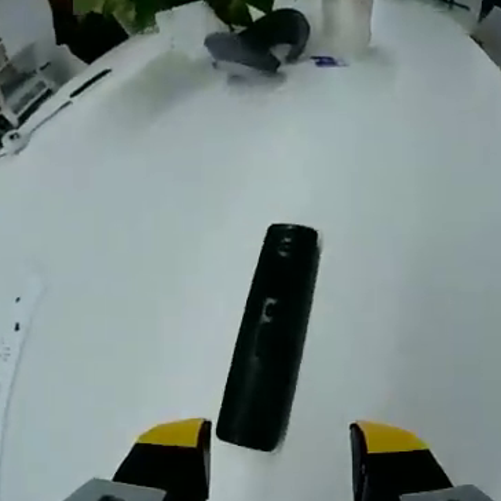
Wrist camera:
Guess how far the black remote seen at (262, 380) is from the lens. Roughly is fine.
7 in.

